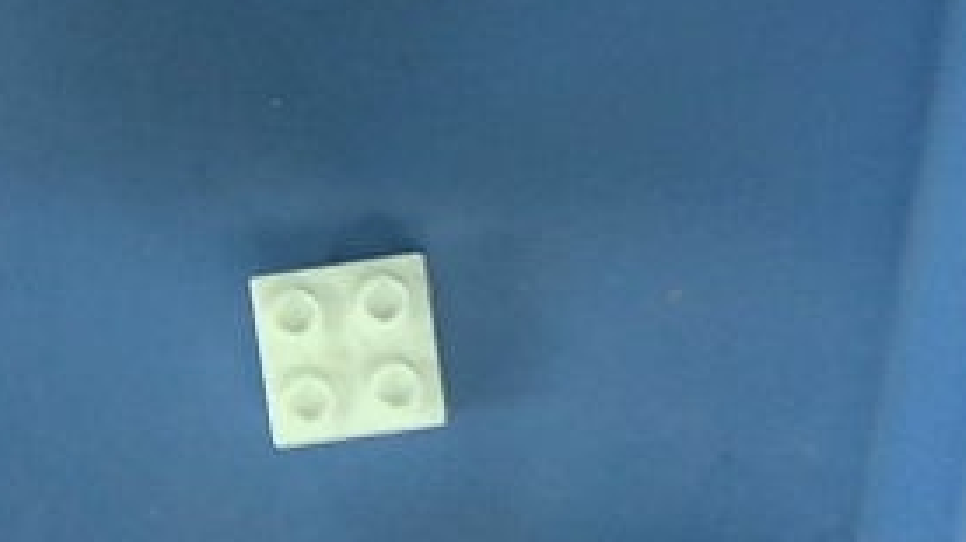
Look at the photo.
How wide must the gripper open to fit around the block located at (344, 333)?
Approximately 3.3 centimeters.

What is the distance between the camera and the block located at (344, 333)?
About 30.7 centimeters from the camera.

